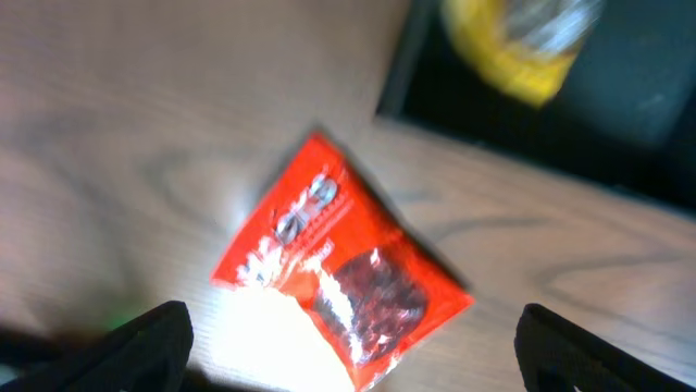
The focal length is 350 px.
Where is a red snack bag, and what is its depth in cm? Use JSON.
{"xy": [322, 246], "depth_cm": 23.0}
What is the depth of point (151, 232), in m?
0.26
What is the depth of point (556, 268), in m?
0.27
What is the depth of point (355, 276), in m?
0.24
